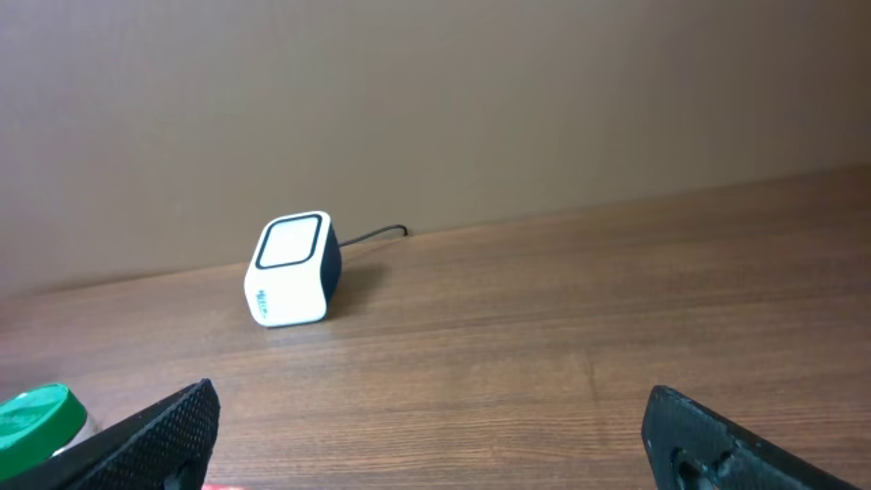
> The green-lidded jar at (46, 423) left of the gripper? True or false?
true
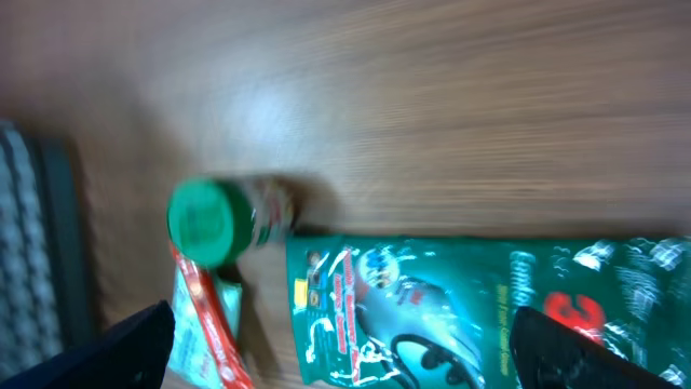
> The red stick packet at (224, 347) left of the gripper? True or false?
true
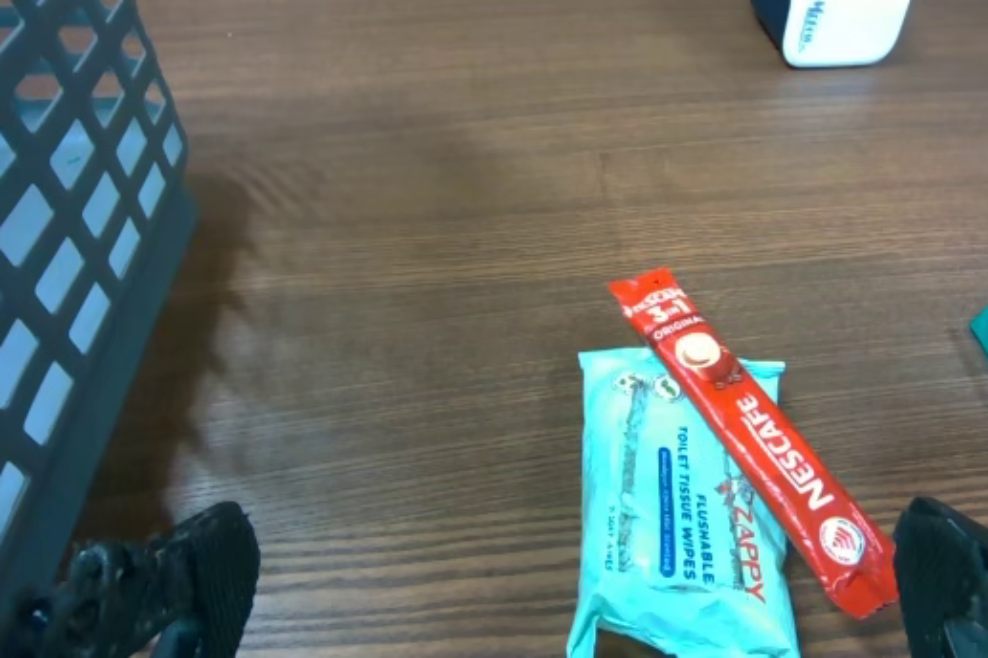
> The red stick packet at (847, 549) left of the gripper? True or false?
false
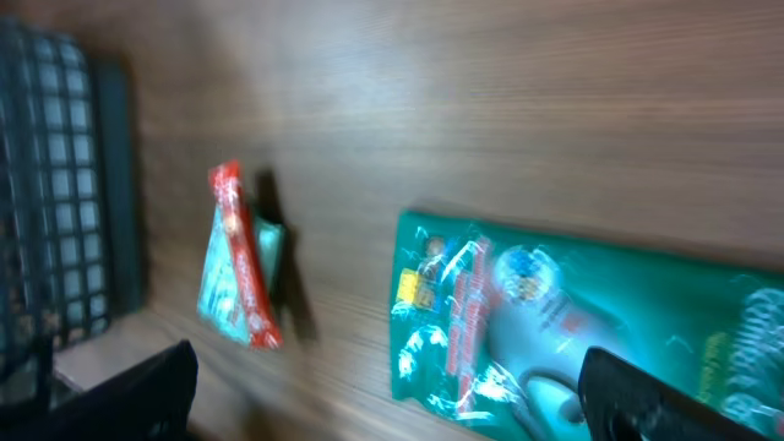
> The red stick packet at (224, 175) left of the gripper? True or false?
true
